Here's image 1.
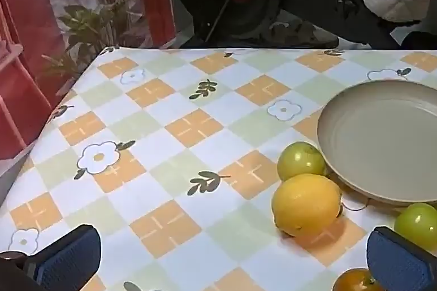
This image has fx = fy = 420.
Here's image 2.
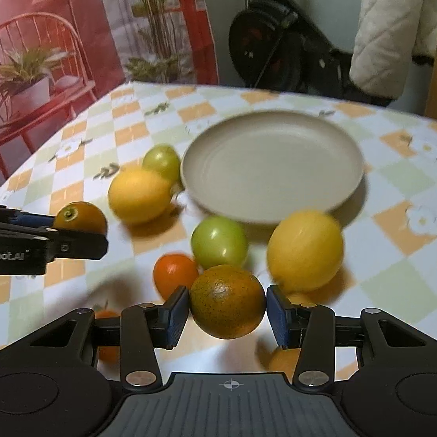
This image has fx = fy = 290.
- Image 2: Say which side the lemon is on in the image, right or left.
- Right.
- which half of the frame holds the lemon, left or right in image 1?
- Right.
